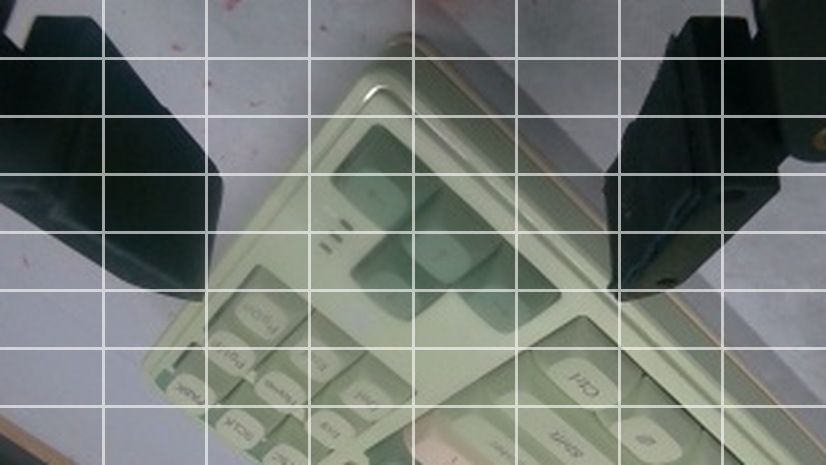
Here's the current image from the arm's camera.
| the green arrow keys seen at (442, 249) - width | 2 cm |
